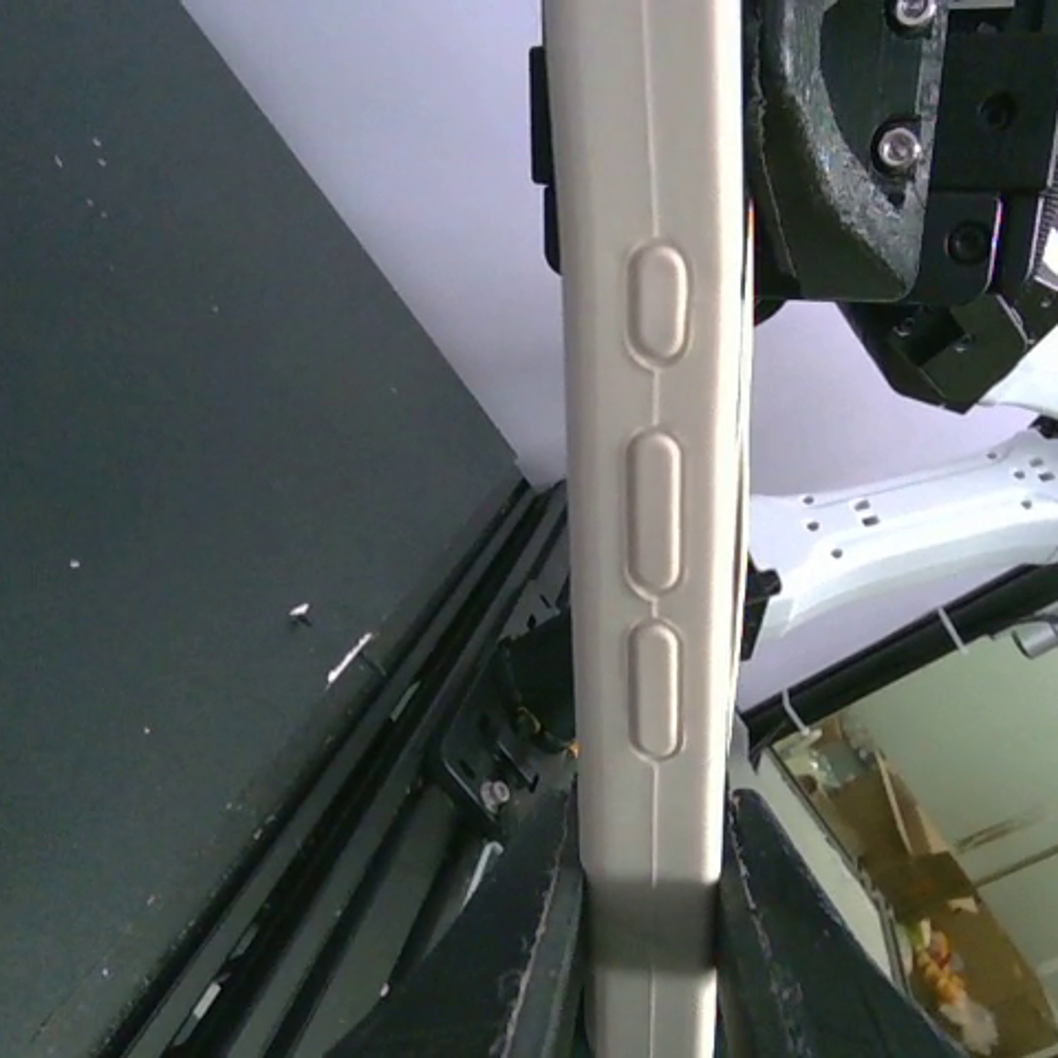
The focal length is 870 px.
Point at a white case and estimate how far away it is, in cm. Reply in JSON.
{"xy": [642, 71], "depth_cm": 5.6}
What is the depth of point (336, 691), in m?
0.361
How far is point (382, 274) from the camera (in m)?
0.638
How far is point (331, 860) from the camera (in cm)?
30.9
